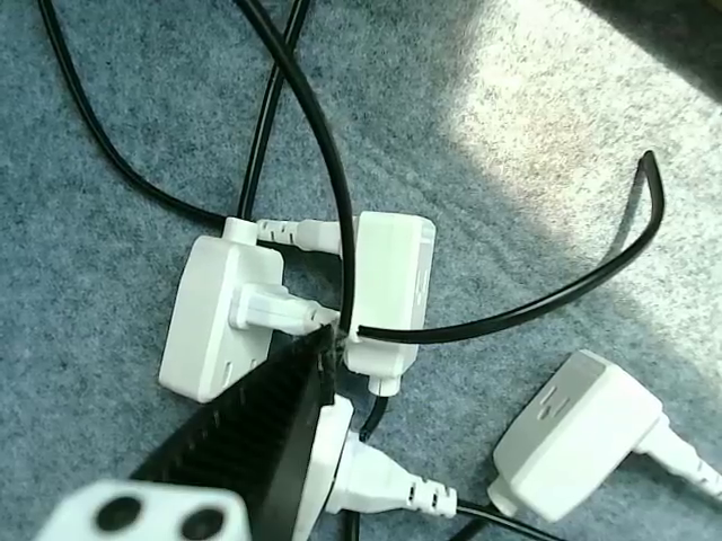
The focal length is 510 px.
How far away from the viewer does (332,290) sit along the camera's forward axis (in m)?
0.18

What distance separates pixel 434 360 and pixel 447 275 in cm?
2.9

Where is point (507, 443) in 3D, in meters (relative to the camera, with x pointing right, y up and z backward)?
(0.047, -0.055, -0.164)

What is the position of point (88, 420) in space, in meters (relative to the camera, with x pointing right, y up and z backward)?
(-0.100, -0.055, -0.187)

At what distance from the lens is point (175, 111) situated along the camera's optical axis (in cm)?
17.5

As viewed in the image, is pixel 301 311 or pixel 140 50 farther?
pixel 140 50

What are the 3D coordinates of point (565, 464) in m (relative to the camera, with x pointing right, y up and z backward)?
(0.058, -0.055, -0.146)

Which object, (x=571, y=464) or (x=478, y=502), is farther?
(x=478, y=502)

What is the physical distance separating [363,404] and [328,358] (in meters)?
0.06

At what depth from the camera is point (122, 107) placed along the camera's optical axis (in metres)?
0.18

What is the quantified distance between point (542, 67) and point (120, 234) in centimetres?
15.4

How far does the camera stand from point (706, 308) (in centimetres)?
16.6

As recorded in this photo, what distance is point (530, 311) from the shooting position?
0.13 meters

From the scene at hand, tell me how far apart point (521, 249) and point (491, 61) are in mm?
62

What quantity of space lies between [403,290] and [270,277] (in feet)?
0.14

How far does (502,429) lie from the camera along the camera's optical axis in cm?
17.5

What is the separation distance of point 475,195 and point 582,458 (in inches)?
3.38

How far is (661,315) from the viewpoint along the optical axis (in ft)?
0.55

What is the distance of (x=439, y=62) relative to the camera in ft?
0.55

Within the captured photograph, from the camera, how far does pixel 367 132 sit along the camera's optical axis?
0.560 ft
